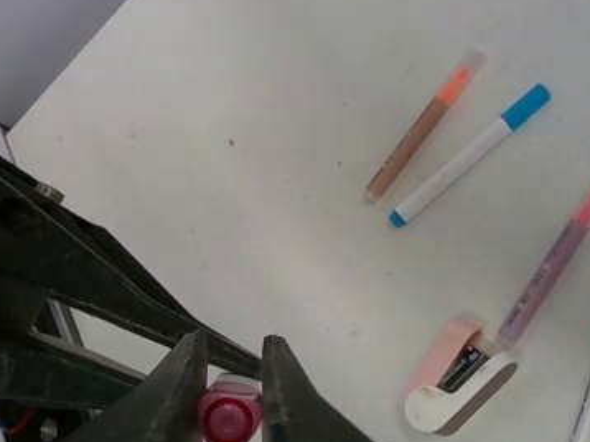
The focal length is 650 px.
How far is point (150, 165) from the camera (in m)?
0.579
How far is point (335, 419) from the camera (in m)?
0.095
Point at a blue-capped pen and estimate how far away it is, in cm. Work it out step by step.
Position in the image: (536, 98)
Edges: (393, 221), (545, 90)
Span in pixels = sqrt((545 - 393)^2 + (221 - 90)^2) = 201 px
Physical span: about 12.2 cm
Depth = focal length * physical span / span in pixels = 650 * 12.2 / 201 = 39.5 cm
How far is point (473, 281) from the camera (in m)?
0.392
